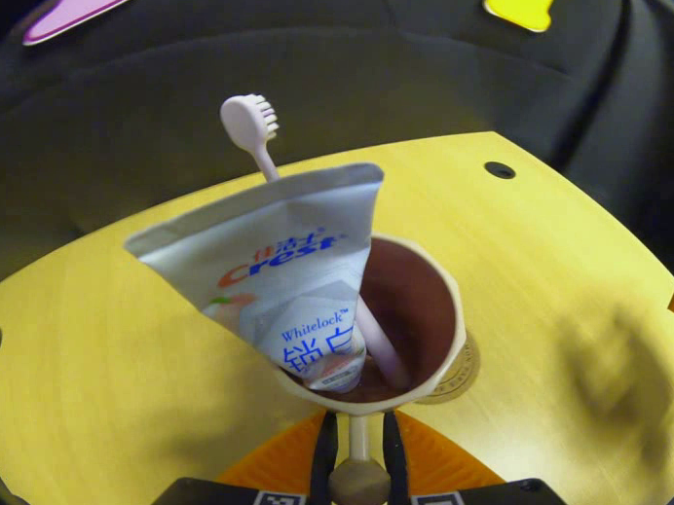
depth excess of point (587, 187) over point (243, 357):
13.6 in
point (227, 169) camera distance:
13.4 in
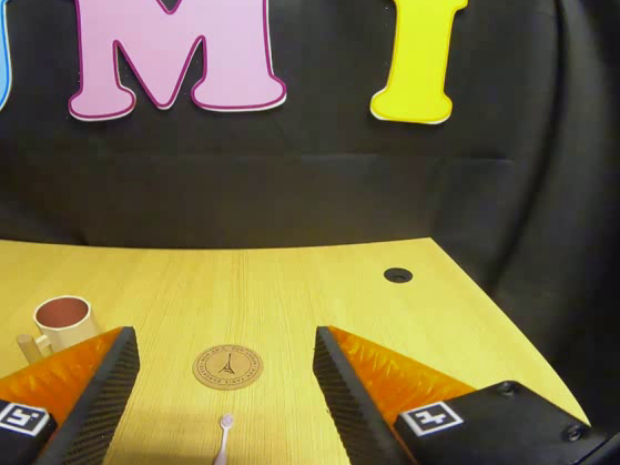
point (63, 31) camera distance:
14.5 in
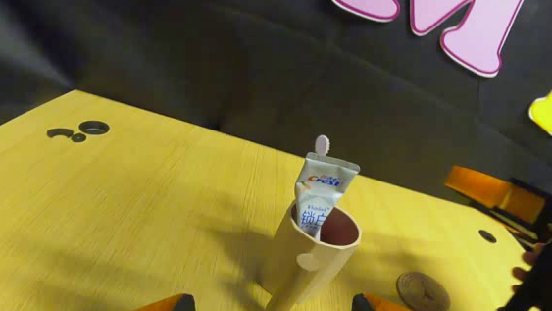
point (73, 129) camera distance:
15.7 in
